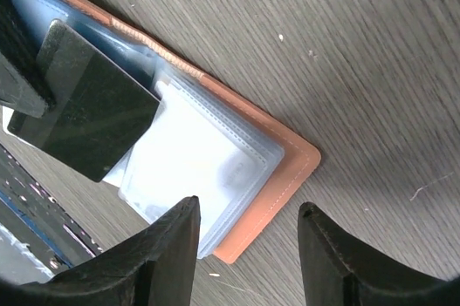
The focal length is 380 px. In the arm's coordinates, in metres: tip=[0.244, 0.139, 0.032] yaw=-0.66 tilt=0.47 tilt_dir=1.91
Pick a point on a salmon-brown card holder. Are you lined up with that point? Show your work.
Salmon-brown card holder: at (301, 159)
Spot straight below the gripper: (257, 190)
Offset right in the picture ≈ 0.015 m
Offset up in the picture ≈ 0.014 m
Picture right, in the arm's axes = (cos(yaw), sin(yaw)) = (cos(-0.66), sin(-0.66)) = (0.790, -0.613)
Picture up, in the arm's axes = (-sin(yaw), cos(yaw)) = (0.613, 0.790)
Move = offset right × picture right + offset up × picture up = 0.015 × (0.790, -0.613) + 0.014 × (0.613, 0.790) = (0.020, 0.002) m
Goal = tip + move = (0.244, 0.139) + (0.020, 0.002) = (0.264, 0.141) m
Length of the move = √(0.020² + 0.002²) = 0.02010 m
Lined up (within 0.02 m)? 0.02010 ≥ 0.02, so no
